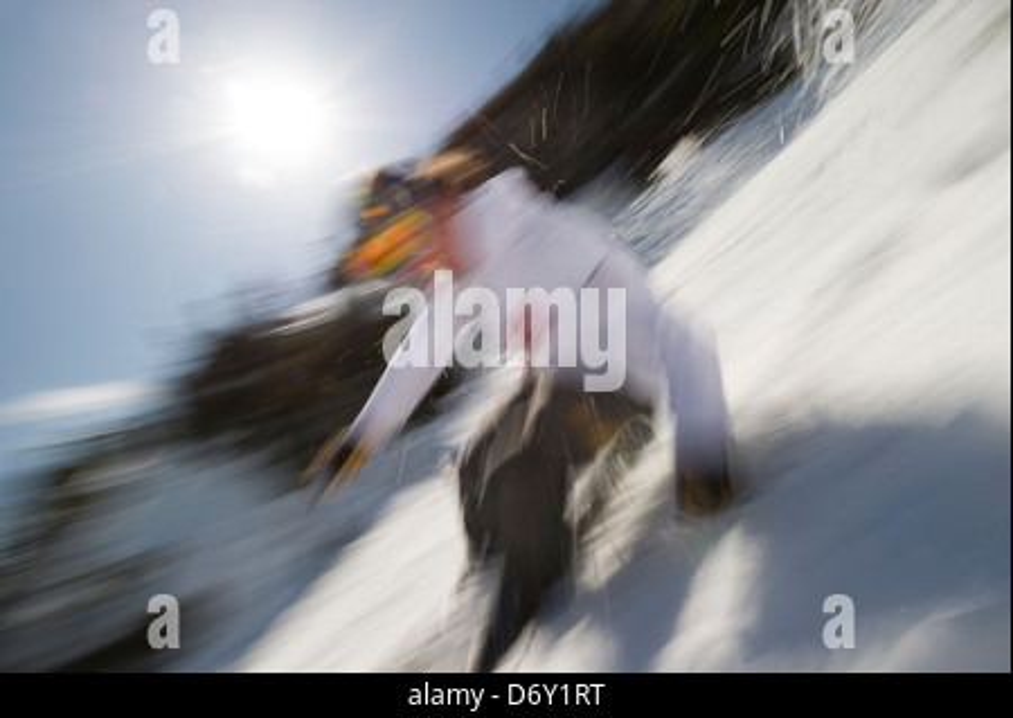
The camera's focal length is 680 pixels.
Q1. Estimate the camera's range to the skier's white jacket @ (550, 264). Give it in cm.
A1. 132.5 centimetres.

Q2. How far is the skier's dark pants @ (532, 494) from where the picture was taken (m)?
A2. 1.259 metres.

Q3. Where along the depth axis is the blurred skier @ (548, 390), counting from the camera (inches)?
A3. 52.5 inches.

